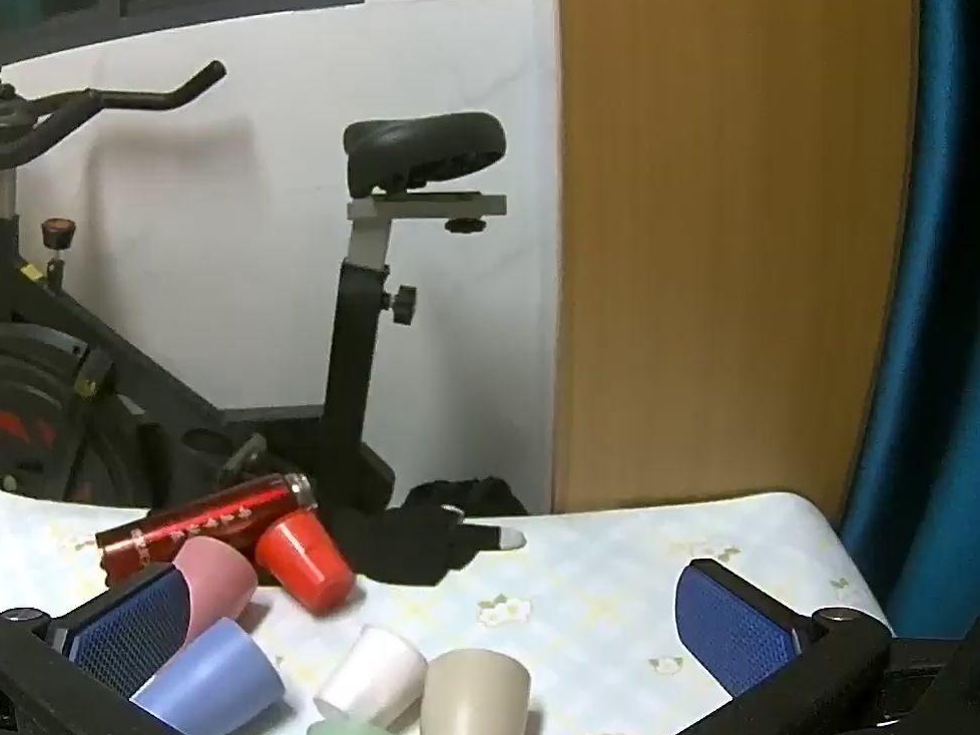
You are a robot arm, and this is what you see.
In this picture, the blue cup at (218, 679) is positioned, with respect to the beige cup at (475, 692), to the left.
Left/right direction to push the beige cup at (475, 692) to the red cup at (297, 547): left.
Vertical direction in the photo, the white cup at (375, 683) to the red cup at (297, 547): up.
